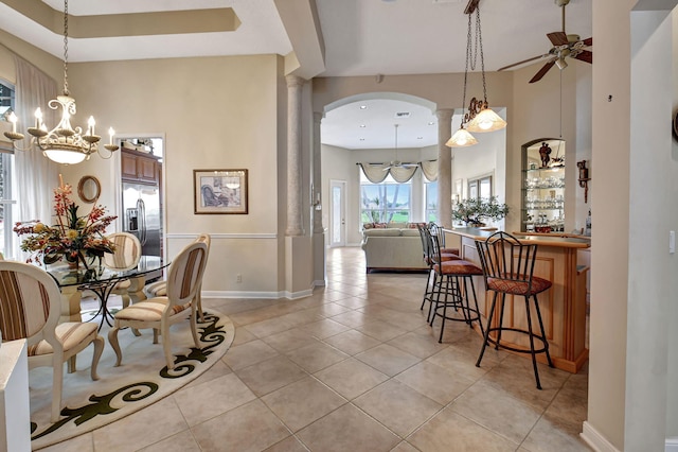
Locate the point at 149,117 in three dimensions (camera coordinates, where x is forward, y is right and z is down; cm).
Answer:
(434, -271, -156)

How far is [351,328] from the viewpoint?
10.7 feet

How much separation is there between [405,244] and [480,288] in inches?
111

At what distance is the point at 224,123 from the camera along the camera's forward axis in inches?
170

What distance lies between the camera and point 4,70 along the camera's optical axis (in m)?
3.49

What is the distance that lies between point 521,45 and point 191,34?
14.2 ft

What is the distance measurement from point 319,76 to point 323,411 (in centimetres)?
474

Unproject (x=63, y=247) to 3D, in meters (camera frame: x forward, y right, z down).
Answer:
(2.51, -2.29, 0.18)

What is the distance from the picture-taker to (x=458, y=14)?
3.45 metres

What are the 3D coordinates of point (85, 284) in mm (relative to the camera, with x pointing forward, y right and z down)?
(2326, -1951, 452)

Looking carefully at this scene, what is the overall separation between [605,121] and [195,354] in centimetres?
331

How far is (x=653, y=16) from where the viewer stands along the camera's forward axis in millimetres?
1379

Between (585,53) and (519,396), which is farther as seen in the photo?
(585,53)

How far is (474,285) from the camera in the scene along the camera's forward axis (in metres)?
3.31

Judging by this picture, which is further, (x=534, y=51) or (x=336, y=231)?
(x=336, y=231)

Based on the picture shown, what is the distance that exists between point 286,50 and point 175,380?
408cm

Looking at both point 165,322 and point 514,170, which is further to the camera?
point 514,170

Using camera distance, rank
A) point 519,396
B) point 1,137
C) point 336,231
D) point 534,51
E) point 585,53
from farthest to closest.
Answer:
point 336,231 → point 534,51 → point 1,137 → point 585,53 → point 519,396

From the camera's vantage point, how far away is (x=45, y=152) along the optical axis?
273cm

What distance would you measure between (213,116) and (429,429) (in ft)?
14.5

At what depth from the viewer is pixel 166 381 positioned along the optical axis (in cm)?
226

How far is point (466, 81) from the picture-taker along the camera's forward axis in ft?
15.9

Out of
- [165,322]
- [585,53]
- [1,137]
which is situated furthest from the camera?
[1,137]
